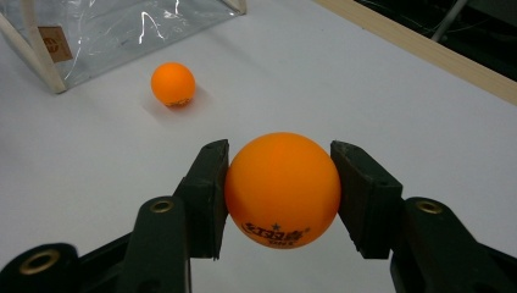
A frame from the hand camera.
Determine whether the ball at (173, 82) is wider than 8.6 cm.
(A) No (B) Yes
(A) No
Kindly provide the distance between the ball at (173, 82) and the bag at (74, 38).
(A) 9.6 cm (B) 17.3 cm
(B) 17.3 cm
